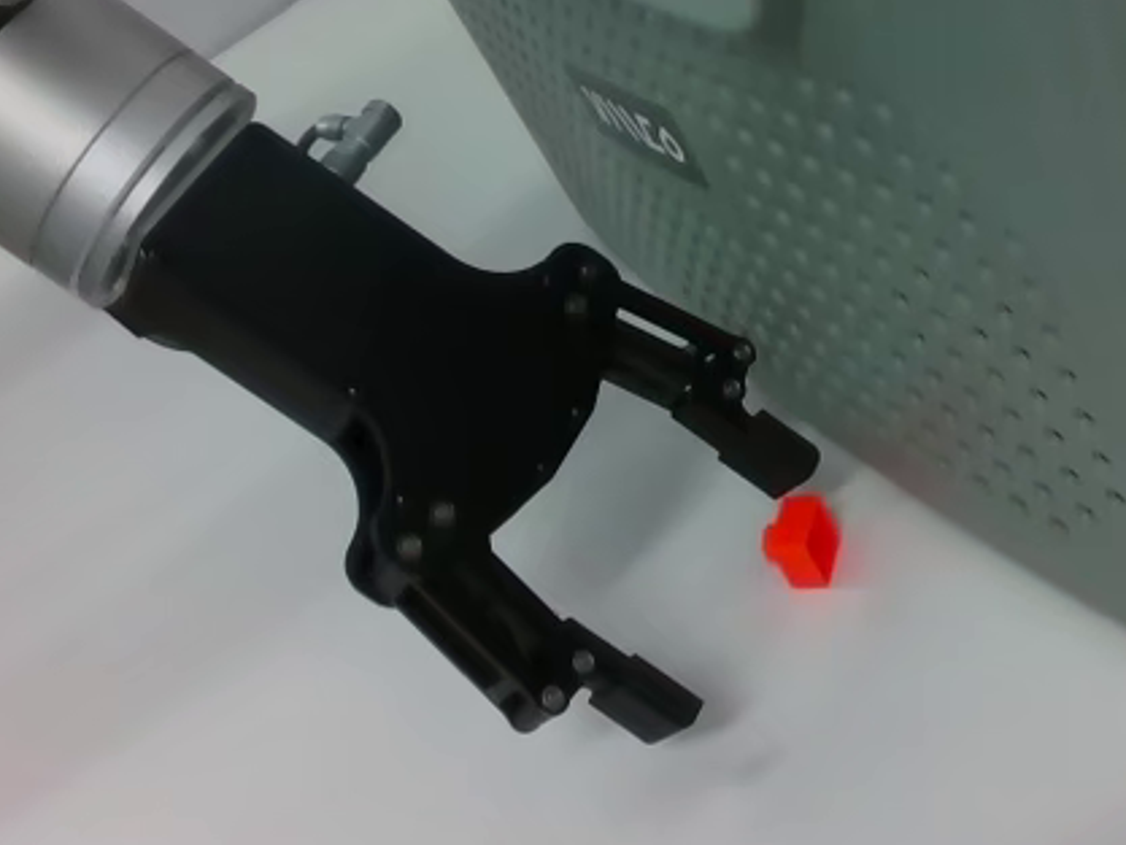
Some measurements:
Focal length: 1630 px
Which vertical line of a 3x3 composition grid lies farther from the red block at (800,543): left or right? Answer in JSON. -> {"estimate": "left"}
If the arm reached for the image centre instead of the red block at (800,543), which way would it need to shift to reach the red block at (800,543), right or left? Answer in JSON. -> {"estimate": "right"}
